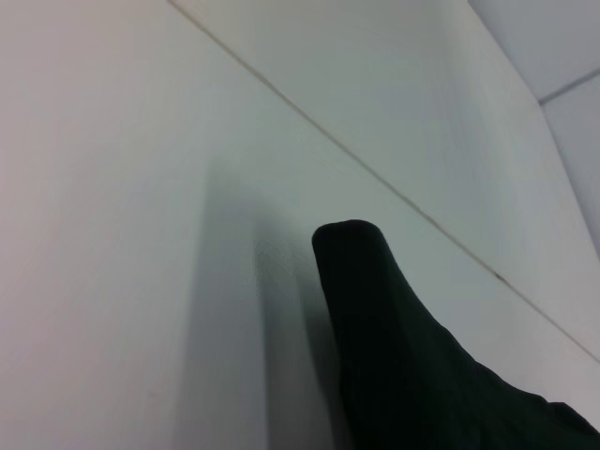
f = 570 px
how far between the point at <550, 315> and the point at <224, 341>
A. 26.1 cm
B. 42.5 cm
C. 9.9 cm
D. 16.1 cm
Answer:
B
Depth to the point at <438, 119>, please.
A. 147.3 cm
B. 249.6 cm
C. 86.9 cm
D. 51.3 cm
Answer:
D
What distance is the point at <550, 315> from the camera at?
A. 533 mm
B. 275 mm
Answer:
A
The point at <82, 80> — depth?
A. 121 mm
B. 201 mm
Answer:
B
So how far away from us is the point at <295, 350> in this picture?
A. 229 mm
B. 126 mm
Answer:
A
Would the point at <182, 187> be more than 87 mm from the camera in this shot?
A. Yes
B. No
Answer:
A
